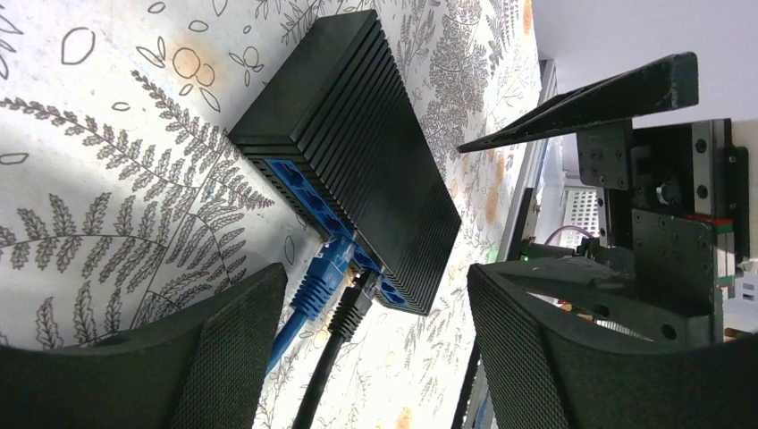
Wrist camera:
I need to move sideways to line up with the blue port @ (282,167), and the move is 3 centimeters left.
